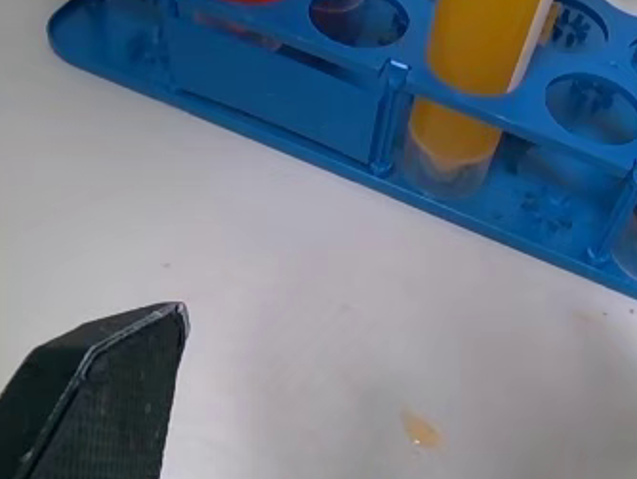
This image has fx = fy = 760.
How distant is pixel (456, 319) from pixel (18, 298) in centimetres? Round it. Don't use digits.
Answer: twelve centimetres
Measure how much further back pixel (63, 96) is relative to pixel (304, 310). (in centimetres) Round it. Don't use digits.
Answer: four centimetres
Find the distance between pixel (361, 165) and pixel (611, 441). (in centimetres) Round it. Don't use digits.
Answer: eleven centimetres
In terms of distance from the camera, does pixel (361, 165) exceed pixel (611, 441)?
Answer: yes
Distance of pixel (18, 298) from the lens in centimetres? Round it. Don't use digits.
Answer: twenty centimetres
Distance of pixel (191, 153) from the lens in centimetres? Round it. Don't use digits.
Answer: twenty-four centimetres
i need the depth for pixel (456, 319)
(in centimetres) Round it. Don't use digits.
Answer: twenty-one centimetres
